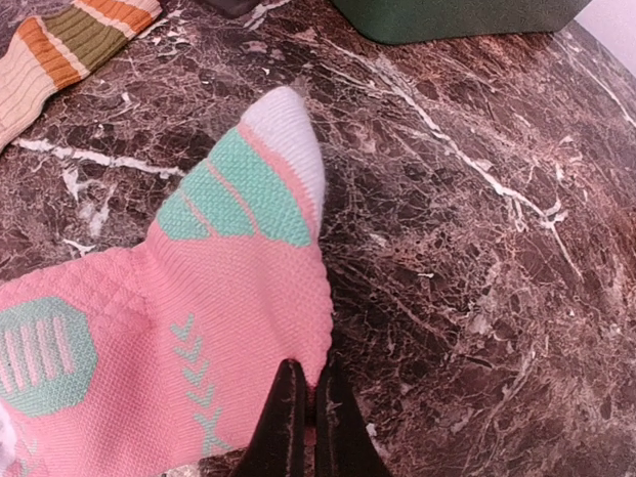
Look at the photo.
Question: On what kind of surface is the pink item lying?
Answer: A dark marbled surface

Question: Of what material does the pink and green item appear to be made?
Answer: Knitted fabric

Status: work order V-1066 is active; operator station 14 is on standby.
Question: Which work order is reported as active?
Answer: The active work order is V-1066.

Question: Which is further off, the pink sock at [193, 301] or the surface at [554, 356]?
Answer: Looks like the surface at [554, 356].

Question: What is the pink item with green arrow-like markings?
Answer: A sock

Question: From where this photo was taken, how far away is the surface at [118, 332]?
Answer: I'd say 107mm.

